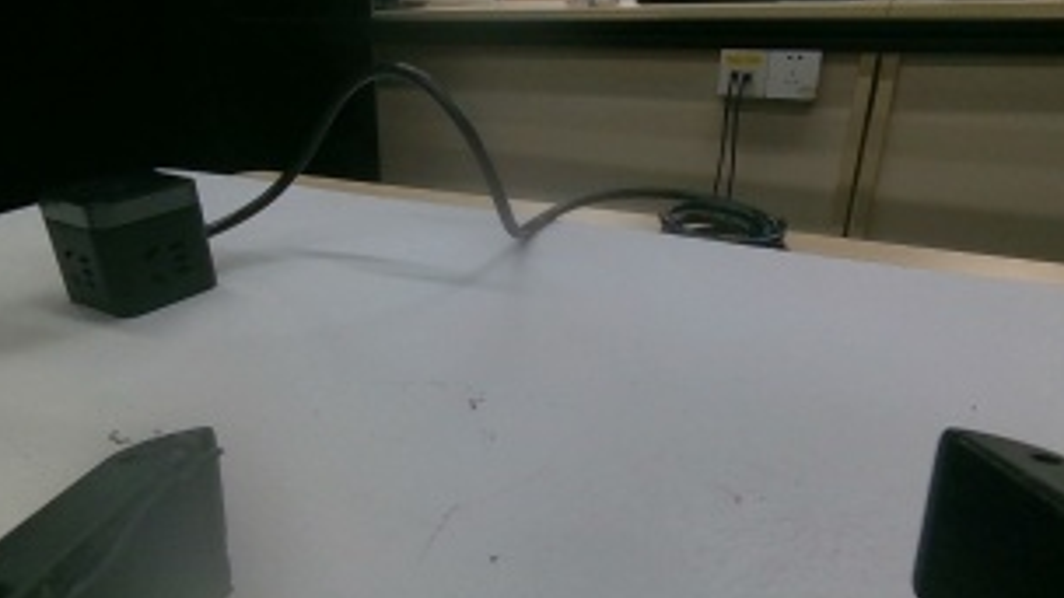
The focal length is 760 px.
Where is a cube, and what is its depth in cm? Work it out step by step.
Position in the image: (131, 243)
Edge pixels: (57, 265), (201, 222)
Span in the image = sqrt((201 - 57)^2 + (265 - 222)^2) = 150 px
Real span ≈ 7.5 cm
Distance = focal length * real span / span in the image = 760 * 7.5 / 150 = 38.0 cm
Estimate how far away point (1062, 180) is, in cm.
120.3
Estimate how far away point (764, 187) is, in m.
1.420
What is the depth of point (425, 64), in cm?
163.3
